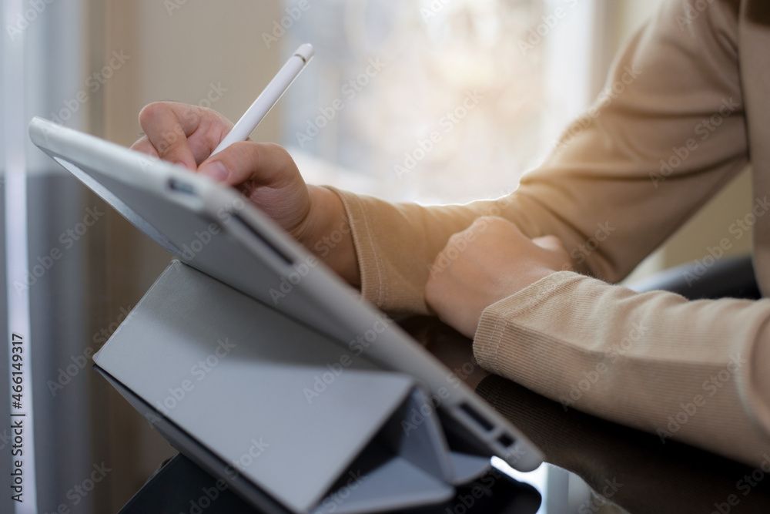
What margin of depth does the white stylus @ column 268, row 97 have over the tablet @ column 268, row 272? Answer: 23.8 cm
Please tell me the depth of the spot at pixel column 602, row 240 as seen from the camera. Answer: 81.6 cm
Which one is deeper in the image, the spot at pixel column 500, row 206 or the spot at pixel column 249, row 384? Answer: the spot at pixel column 500, row 206
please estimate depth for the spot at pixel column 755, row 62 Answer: 72.1 cm
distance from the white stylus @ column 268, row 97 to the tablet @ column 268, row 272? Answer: 26.8 cm
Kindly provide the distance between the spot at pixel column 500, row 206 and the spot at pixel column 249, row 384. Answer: 43.9 cm
